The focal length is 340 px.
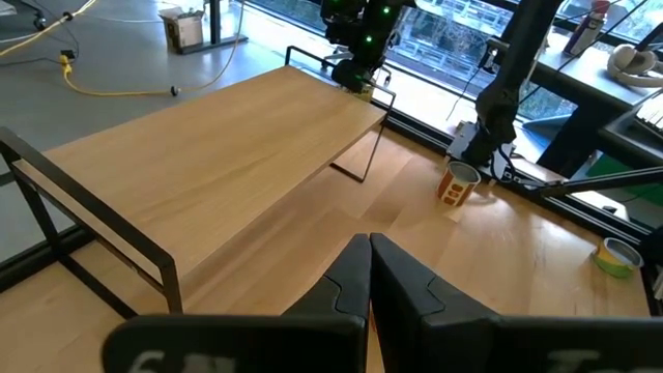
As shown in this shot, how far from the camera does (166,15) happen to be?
2.492 m

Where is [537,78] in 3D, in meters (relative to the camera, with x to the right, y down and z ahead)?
(0.621, -0.342, 1.017)

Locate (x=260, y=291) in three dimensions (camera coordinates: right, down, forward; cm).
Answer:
(-9.1, 12.6, 41.6)

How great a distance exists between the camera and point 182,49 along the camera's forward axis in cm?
263.0

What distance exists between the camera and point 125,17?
2.890 meters

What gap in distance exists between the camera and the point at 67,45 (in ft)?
7.633

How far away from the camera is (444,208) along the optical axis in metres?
0.621

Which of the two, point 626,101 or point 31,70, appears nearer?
point 626,101

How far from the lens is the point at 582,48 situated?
44.88 inches

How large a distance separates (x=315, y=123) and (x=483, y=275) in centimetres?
34.6

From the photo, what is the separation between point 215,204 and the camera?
1.011 feet

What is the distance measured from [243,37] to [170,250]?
3328 mm

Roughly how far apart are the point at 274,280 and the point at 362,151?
35.6 cm

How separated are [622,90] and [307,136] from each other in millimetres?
1052

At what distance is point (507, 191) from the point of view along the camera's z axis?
0.711 metres

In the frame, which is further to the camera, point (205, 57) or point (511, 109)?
point (205, 57)

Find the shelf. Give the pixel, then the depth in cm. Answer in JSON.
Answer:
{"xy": [207, 155], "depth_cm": 35.6}

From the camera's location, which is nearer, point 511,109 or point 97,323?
point 97,323
